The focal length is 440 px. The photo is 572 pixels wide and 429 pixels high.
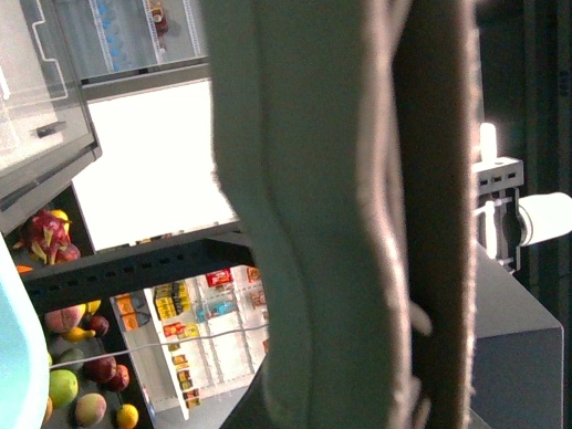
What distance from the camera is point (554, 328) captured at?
0.240 metres

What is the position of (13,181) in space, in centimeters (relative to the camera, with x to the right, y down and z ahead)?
(-47.8, -5.7, 77.1)

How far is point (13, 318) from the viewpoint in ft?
0.703

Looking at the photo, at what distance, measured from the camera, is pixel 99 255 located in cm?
61.1

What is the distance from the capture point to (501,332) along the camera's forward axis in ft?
0.796

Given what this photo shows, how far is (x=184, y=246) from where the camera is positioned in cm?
60.9

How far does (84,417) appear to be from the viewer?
114.9 centimetres

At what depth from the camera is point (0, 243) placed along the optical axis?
0.205 metres

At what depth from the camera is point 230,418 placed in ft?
0.217

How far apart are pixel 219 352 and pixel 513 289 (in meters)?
0.257

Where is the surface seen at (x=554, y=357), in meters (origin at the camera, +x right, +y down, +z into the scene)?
(0.151, 0.080, 0.246)

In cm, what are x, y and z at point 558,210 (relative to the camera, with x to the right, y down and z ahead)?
(44.3, -0.6, 70.8)

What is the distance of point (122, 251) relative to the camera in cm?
61.5
